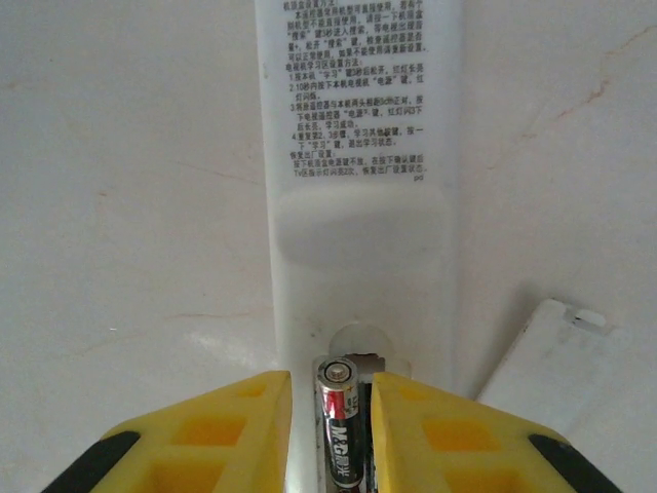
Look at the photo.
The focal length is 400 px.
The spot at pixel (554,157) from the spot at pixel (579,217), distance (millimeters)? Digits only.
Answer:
18
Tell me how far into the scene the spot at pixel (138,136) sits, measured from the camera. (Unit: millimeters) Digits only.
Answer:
120
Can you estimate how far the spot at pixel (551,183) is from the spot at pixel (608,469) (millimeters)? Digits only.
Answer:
89
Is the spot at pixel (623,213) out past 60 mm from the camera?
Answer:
Yes
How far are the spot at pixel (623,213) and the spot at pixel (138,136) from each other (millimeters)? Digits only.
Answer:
138
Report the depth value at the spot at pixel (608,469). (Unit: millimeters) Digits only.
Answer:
121
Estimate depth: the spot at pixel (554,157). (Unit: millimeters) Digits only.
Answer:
106
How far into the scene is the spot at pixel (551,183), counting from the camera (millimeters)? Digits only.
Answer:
107
